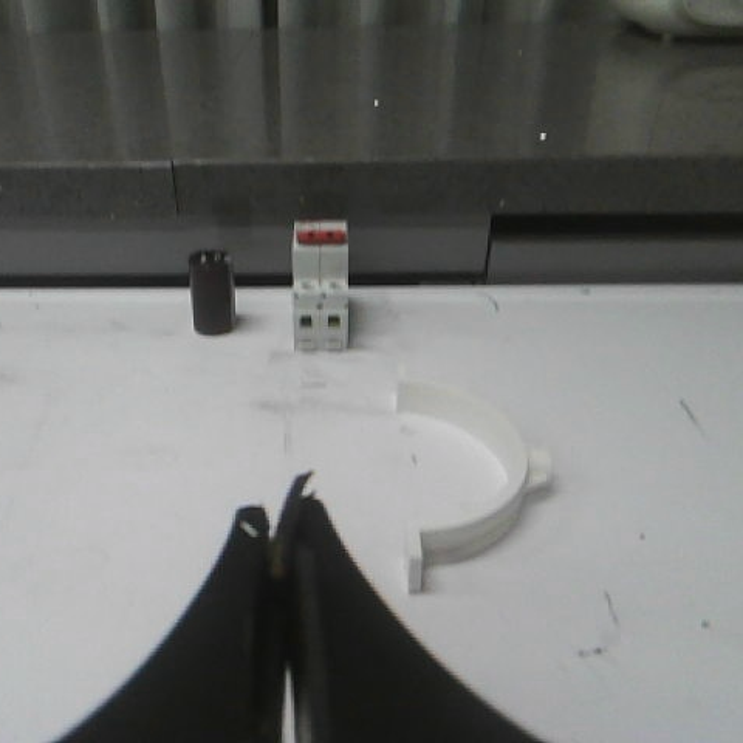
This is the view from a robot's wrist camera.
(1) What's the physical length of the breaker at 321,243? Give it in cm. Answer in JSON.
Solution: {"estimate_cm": 8.2}
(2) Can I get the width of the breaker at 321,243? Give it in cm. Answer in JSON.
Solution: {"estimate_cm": 3.4}
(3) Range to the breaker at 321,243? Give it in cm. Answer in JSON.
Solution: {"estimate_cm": 47.6}
